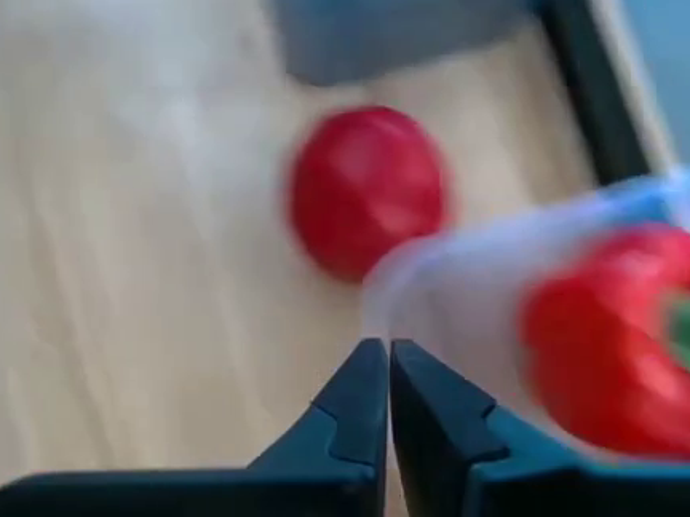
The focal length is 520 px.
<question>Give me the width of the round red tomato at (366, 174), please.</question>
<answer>approximately 2.4 inches</answer>
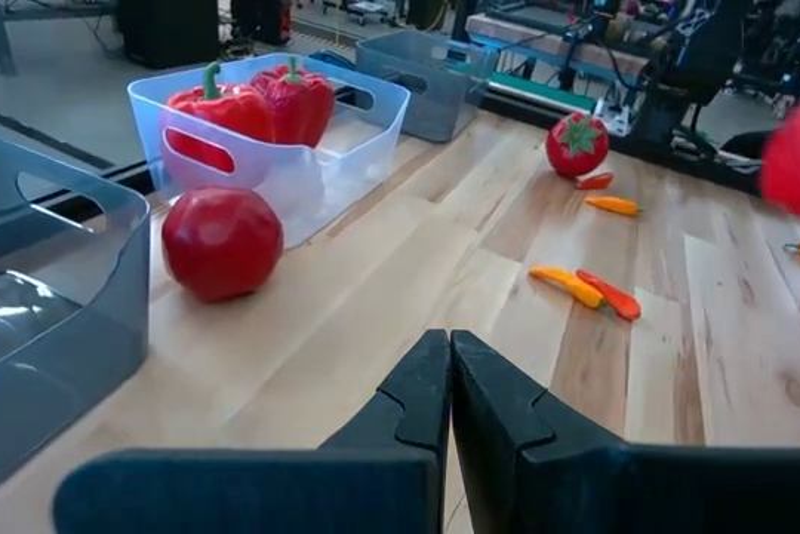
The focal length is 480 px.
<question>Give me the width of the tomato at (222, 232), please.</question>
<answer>approximately 2.5 inches</answer>
